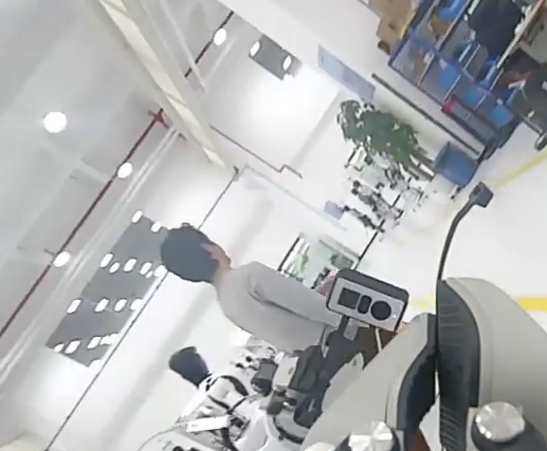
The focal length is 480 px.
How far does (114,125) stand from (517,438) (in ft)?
26.024

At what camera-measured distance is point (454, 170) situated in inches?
207.96

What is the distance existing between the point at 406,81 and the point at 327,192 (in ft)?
10.335

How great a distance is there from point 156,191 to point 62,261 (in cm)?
157.3

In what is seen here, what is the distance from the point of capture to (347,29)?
4.962 m

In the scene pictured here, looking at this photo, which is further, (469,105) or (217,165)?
(217,165)

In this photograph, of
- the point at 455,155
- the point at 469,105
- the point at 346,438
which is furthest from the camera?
the point at 455,155

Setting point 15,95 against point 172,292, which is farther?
point 172,292

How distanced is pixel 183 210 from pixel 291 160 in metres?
1.818

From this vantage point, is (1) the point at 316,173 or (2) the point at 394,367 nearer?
(2) the point at 394,367

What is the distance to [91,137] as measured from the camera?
24.168ft

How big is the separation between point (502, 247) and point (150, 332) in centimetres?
541.7

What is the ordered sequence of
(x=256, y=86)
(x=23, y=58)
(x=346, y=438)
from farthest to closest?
(x=256, y=86) > (x=23, y=58) > (x=346, y=438)

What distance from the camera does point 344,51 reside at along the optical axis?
4948 millimetres

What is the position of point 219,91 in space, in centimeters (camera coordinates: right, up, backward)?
(-63.5, 194.8, -826.0)

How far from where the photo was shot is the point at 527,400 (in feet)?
0.256

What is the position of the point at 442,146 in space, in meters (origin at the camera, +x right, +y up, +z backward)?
(1.920, 0.918, -5.291)

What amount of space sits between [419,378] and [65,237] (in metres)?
7.981

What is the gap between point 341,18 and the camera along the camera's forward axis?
16.313 ft

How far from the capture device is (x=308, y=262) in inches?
311.68

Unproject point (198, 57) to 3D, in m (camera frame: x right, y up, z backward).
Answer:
(-0.890, 2.361, -8.177)

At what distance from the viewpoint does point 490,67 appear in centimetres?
441.0

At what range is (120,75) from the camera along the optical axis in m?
7.351
